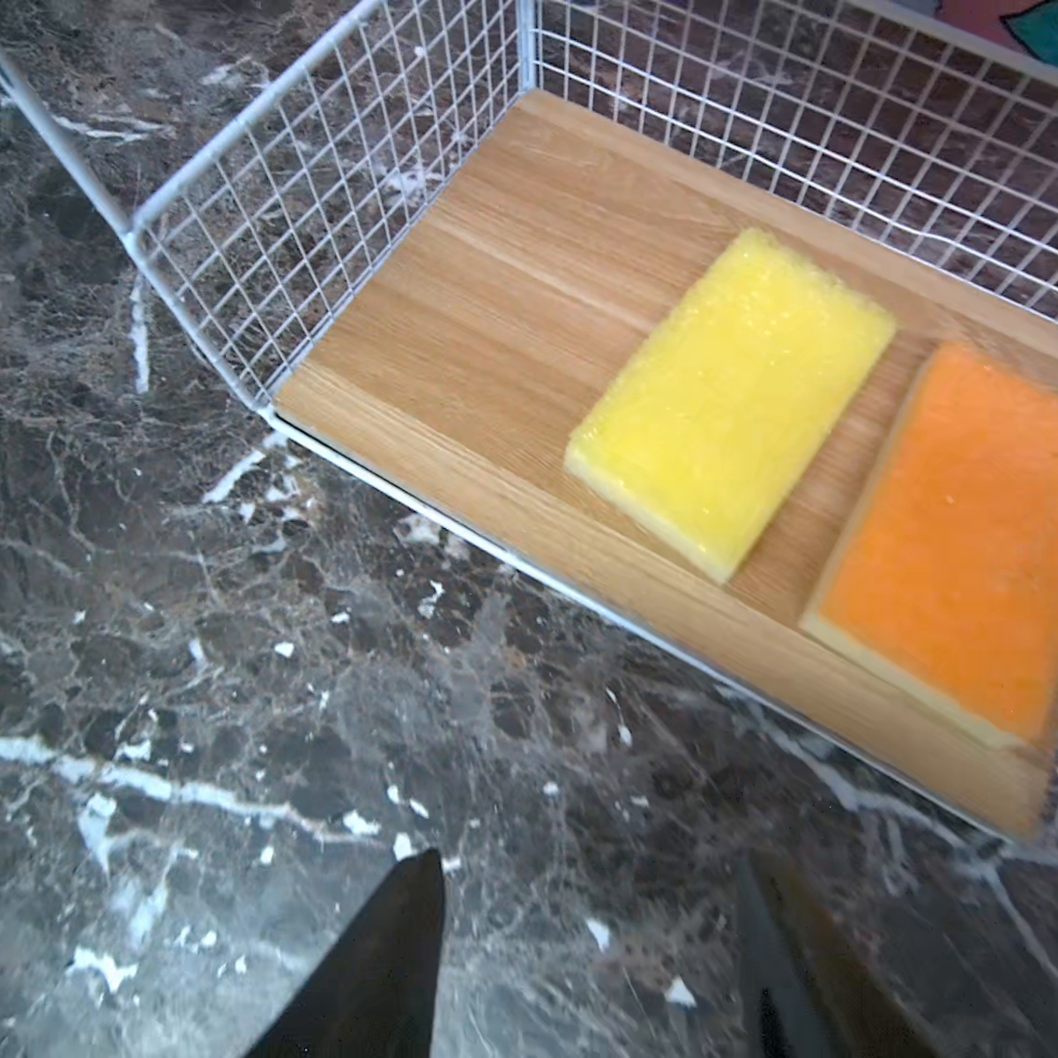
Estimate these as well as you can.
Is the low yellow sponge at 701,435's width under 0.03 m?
no
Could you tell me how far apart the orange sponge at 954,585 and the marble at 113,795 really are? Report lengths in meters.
0.273 m
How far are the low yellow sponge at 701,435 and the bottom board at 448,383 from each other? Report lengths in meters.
0.097 m
